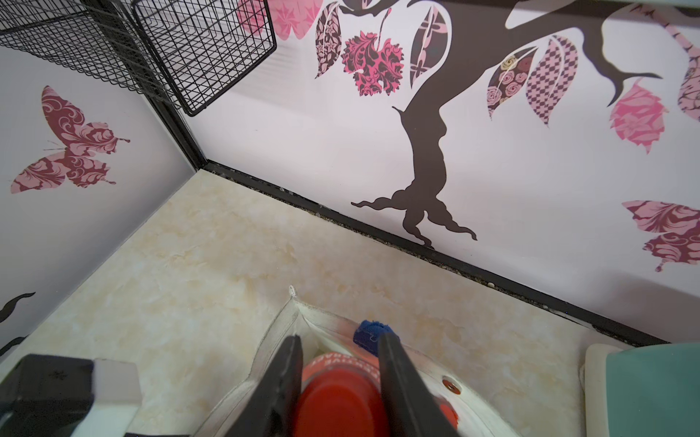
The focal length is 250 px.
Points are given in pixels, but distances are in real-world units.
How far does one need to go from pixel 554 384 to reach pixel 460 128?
38.8 centimetres

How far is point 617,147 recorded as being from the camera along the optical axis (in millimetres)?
274

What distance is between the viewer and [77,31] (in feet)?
1.256

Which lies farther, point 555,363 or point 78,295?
point 78,295

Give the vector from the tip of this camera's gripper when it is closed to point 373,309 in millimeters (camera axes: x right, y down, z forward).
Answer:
(57, 117, 348)

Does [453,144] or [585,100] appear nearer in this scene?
[585,100]

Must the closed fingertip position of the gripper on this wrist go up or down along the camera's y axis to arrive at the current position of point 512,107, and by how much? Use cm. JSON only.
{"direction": "up", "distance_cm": 16.4}

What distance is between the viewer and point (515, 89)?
0.906ft

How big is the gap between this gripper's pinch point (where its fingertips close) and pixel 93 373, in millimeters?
117

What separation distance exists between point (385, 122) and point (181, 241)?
1.574 ft

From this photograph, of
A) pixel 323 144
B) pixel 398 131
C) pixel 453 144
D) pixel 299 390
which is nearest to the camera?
pixel 299 390

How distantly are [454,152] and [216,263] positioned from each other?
48.1 centimetres

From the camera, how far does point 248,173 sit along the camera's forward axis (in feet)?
2.134

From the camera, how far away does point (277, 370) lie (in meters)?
0.074

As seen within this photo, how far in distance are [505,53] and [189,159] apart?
27.90 inches

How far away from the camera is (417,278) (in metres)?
0.470

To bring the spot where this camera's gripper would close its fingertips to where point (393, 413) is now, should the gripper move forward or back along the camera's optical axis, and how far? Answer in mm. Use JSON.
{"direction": "back", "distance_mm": 25}

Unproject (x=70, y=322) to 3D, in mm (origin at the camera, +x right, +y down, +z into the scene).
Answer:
(-491, 191, 445)

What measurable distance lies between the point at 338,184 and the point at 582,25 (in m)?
0.392

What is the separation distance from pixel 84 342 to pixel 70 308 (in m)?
0.080

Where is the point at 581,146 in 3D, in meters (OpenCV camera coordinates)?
(0.284, -0.070, 0.289)

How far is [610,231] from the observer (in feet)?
1.137

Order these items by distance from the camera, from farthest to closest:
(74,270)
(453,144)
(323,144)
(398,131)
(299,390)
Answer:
(74,270)
(323,144)
(398,131)
(453,144)
(299,390)

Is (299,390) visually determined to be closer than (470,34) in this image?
Yes

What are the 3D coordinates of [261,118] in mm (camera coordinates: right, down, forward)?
(-157, -169, 482)

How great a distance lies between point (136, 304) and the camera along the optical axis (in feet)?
1.508

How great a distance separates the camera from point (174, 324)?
43.8 cm
